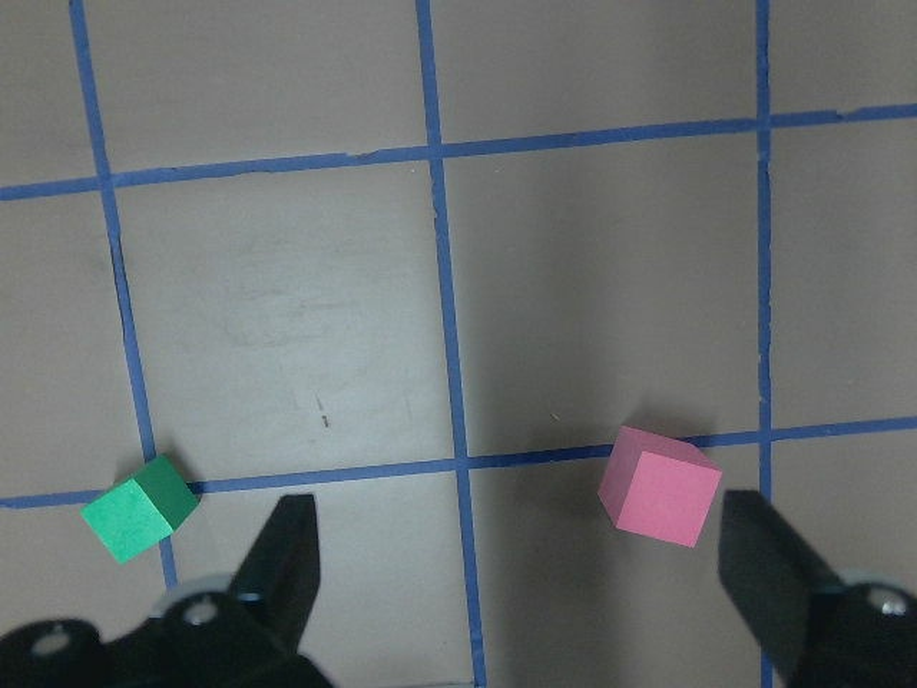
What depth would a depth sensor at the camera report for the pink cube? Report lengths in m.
The depth is 0.468 meters.
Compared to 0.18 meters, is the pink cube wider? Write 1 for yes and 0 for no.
0
